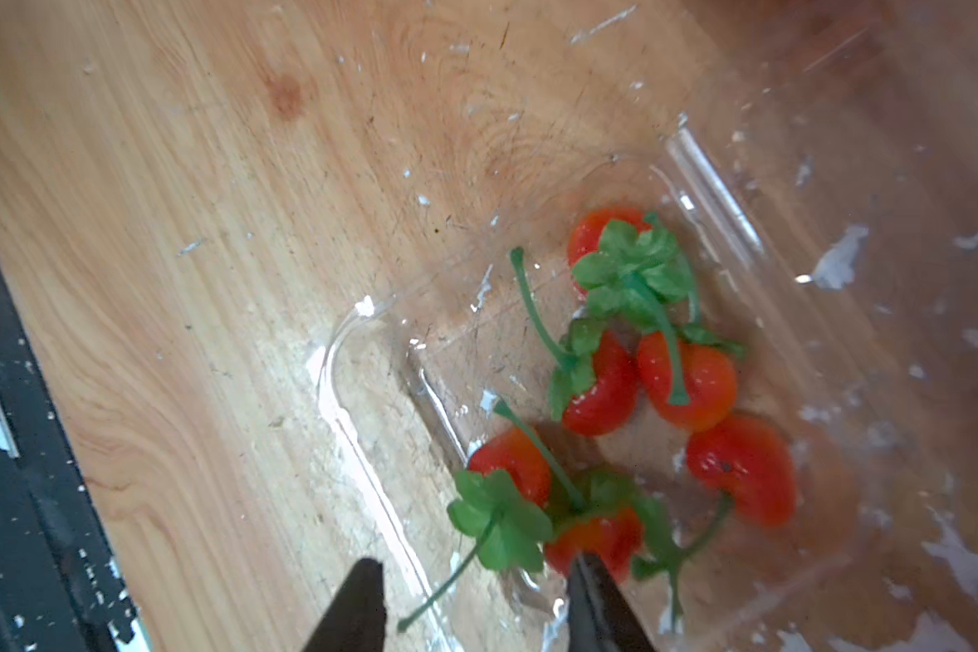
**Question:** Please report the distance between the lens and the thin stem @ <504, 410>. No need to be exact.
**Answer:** 0.16 m

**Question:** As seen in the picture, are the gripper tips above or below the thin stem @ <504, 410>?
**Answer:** below

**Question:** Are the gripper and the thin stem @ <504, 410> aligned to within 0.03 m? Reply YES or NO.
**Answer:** YES

